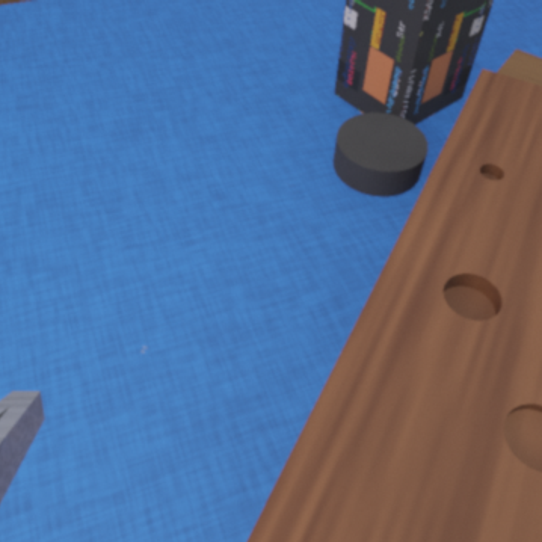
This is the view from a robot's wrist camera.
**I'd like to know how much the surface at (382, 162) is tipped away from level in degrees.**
1

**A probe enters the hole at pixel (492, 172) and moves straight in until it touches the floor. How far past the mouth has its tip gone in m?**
0.005

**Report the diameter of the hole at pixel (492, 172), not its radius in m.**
0.009

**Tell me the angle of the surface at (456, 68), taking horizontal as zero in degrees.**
90

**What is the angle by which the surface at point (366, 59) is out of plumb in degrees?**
0

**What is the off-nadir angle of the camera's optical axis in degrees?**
39

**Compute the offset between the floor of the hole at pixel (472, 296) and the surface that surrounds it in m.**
0.006

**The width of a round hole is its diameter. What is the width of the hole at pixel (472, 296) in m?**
0.017

